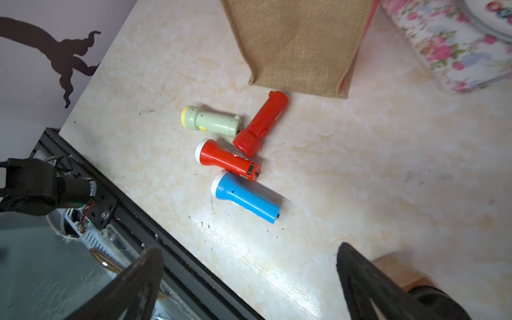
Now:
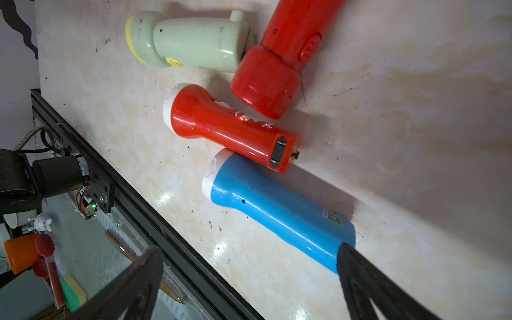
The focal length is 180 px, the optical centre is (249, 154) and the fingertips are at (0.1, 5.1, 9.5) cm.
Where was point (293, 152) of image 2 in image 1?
[256, 172]
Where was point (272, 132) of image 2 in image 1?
[248, 161]
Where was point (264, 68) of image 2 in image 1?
[247, 137]
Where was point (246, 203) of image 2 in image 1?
[234, 192]
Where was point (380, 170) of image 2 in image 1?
[290, 182]
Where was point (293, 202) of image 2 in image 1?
[255, 193]
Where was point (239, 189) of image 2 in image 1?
[230, 187]
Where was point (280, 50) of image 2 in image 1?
[254, 131]
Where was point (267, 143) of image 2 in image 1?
[245, 166]
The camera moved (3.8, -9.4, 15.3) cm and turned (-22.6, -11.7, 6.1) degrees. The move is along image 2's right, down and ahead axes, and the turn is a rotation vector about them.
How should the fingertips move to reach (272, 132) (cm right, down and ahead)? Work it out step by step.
Match in image 1: (248, 161)
Lens distortion: small
Without the rotation = (248, 161) rotated by (22.6, 11.7, -6.1) degrees = (284, 84)
Shift in y = 84 - 132 = -48 px
Pixels from centre = 84 - 154 = -70 px
Depth = (focal length * move down - pixels from centre * move ahead) / shift = (180 * (-9.4) - (-70) * 15.3) / (-48) = (-1692 - (-1071)) / (-48) = -621 / (-48) = 12.9 cm
Right of the camera: about 1.7 cm
Down from the camera: about -1.4 cm
From the fingertips = (right, down, depth) - fingertips = (1.7, -1.4, 12.9) - (0.1, 5.1, 9.5) = (1.6, -6.5, 3.4) cm
Would closing now pinch that exact spot? no
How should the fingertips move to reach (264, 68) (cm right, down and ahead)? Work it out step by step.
Match in image 1: (247, 137)
Lens distortion: small, but non-square pixels can throw off triangulation
Estimated depth: about 11.7 cm
Right of the camera: about 1.0 cm
Down from the camera: about -5.2 cm
From the fingertips = (right, down, depth) - fingertips = (1.0, -5.2, 11.7) - (0.1, 5.1, 9.5) = (0.9, -10.3, 2.2) cm
Would closing now pinch that exact spot? no
